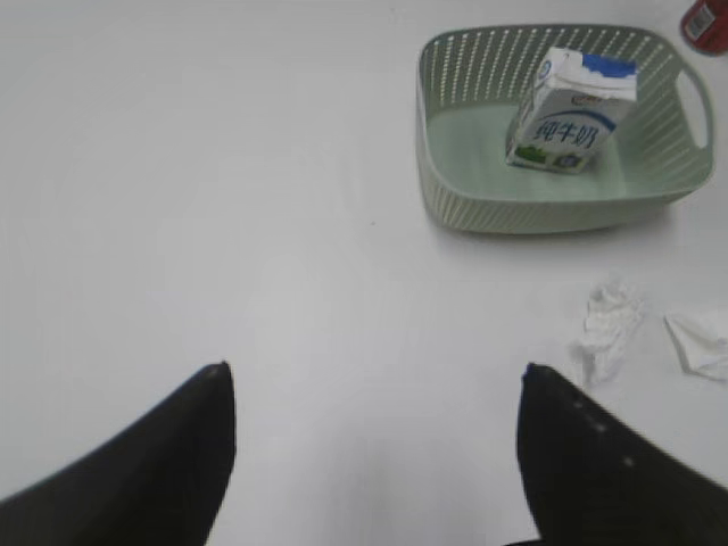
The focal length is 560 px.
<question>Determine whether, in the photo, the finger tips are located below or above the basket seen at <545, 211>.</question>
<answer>The finger tips appear below the basket seen at <545, 211> in the photo.</answer>
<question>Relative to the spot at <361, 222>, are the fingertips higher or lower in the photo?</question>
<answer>In the photo, the fingertips appear lower than the spot at <361, 222>.</answer>
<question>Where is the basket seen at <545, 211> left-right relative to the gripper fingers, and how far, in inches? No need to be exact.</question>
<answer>Relative to the jaws, the side-to-side position of the basket seen at <545, 211> is 5 inches to the right.</answer>
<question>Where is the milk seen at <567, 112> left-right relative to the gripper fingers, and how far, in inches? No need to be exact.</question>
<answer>Relative to the jaws, the side-to-side position of the milk seen at <567, 112> is 6 inches to the right.</answer>
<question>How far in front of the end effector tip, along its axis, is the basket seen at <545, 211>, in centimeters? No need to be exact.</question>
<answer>Moving straight along its axis, the tool tip reaches the level of the basket seen at <545, 211> after 29 centimeters.</answer>
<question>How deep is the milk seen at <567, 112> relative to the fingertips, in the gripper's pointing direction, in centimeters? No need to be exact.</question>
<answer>To be level with the milk seen at <567, 112>, the gripper must still advance 33 centimeters.</answer>
